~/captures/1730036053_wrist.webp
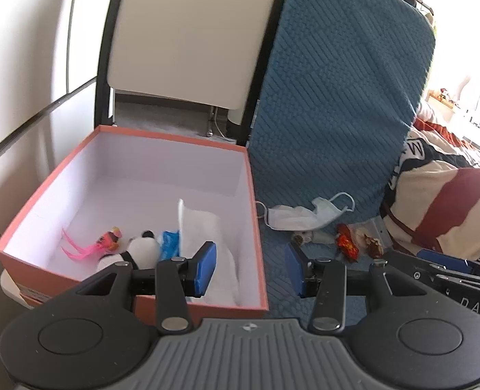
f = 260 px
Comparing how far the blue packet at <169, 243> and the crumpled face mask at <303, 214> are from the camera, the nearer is the blue packet.
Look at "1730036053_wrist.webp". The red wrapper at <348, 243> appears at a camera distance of 47.6 centimetres.
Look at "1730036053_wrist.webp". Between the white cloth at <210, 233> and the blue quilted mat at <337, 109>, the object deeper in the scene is the blue quilted mat.
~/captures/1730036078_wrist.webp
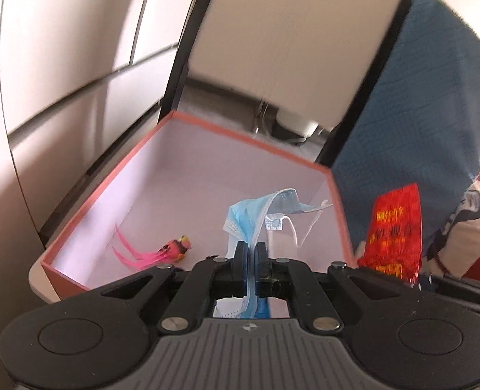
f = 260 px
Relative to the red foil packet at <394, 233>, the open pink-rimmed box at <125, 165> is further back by 11.9 centimetres.
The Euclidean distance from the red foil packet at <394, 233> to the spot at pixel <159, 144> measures 37.5 centimetres.
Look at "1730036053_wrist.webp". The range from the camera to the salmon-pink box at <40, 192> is 27.7 centimetres.
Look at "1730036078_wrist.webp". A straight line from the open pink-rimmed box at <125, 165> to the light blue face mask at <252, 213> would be 20.7 centimetres long.
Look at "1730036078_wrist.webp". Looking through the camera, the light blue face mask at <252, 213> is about 16.8 centimetres away.
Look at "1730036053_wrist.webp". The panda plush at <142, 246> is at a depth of 32.4 centimetres.
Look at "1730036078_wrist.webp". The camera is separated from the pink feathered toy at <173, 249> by 33.6 centimetres.
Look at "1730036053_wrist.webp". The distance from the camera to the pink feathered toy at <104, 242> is 35.6 centimetres.
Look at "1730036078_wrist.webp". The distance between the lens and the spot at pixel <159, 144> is 42.2 centimetres.
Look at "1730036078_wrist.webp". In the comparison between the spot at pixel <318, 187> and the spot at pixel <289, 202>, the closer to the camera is the spot at pixel <289, 202>.
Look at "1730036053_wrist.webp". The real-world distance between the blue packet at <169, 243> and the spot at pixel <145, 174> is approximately 22.6 centimetres.
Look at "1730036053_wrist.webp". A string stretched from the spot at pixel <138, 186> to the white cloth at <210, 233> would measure 22.3 centimetres.
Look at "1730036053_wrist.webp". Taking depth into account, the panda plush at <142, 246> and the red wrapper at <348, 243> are 38.0 centimetres apart.
